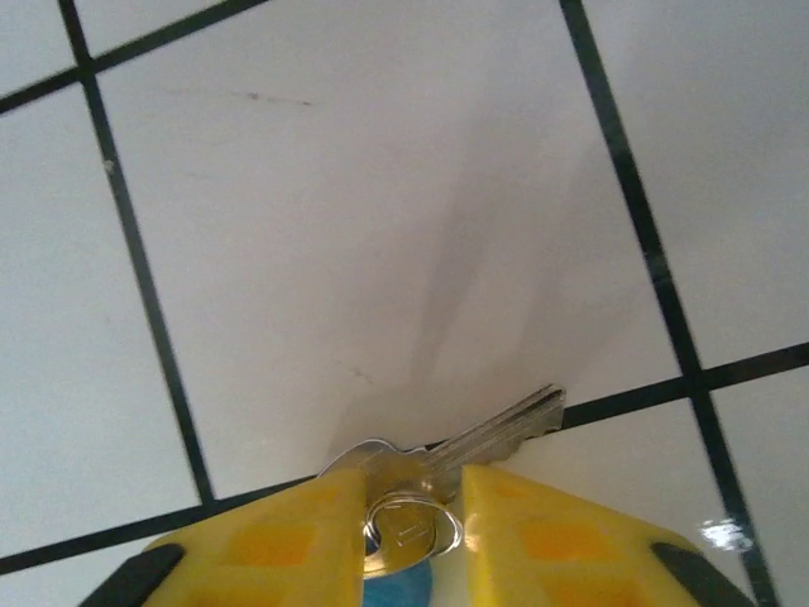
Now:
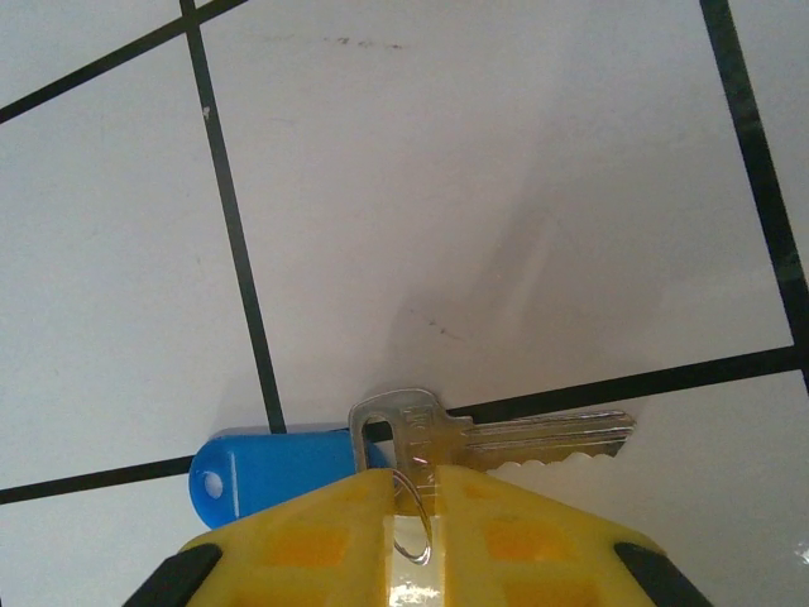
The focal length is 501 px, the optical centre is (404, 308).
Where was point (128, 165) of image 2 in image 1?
[21, 221]
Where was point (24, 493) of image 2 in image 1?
out of view
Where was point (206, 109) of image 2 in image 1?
[108, 163]
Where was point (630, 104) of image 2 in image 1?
[529, 160]
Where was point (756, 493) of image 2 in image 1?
[660, 511]
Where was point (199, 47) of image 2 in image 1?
[96, 98]
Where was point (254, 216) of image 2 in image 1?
[167, 273]
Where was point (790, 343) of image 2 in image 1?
[679, 373]
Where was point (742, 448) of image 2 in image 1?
[646, 471]
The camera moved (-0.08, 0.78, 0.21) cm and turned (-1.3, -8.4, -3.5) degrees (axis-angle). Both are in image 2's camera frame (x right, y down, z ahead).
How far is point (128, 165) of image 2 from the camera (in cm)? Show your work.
Same point in image 1: (21, 221)
Lens distortion: small
Without the rotation = (21, 221) rotated by (1.3, 8.4, 3.5) degrees = (131, 199)
Disparity in y = 199 - 165 = 34 px
Pixels from centre = 199 - 308 = -109 px
Depth = (focal length · move down - pixels from centre · move ahead) / disparity = (501 · 0.78 - (-109) · 0.21) / 34 = (390.78 - (-22.89)) / 34 = 413.67 / 34 = 12.2 cm
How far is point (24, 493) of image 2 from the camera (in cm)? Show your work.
Same point in image 1: out of view, so can't triangulate
Depth ≈ 13.6 cm
